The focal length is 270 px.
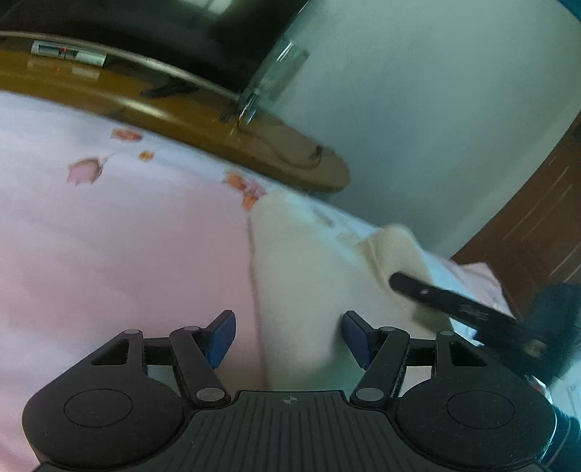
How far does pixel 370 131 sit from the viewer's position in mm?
1027

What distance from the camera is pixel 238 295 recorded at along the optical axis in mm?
187

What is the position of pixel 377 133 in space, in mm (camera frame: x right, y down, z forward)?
(371, -503, 1039)

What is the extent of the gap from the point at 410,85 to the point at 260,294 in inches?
44.25

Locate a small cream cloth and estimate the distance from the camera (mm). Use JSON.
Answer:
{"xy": [301, 276], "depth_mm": 171}

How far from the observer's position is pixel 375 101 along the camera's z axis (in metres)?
0.935

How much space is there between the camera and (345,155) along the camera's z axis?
1.098 metres

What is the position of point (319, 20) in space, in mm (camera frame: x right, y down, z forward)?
(97, -788, 672)

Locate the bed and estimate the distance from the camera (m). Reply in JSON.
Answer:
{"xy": [109, 261], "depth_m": 0.139}

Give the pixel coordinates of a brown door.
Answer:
(537, 232)

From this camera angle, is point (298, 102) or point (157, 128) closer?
point (157, 128)

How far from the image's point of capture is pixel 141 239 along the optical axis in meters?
0.164

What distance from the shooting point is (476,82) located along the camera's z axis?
0.861 meters

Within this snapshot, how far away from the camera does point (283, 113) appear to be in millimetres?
926

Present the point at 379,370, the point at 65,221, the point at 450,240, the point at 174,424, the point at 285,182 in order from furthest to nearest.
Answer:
the point at 450,240 → the point at 285,182 → the point at 65,221 → the point at 379,370 → the point at 174,424

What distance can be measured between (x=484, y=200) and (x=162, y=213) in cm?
182.9

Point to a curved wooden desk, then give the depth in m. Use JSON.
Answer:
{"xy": [298, 160], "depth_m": 0.740}

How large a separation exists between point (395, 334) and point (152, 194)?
0.653 feet

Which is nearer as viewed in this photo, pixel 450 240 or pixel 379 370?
pixel 379 370

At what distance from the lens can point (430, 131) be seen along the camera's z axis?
3.439ft

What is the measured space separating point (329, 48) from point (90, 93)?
0.775m
